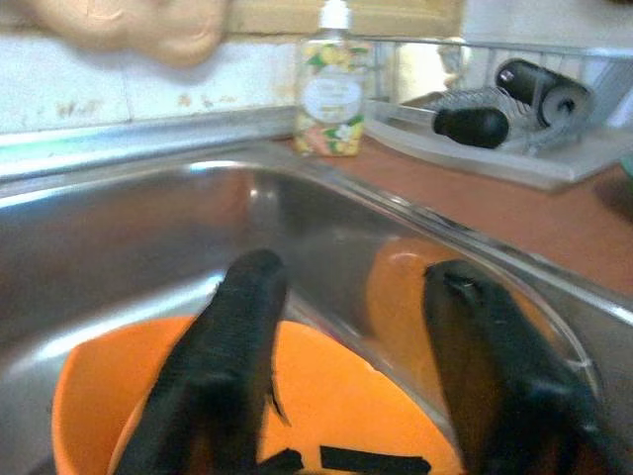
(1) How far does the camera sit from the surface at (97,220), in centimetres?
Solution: 34.5
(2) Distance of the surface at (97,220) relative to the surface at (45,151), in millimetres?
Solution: 84
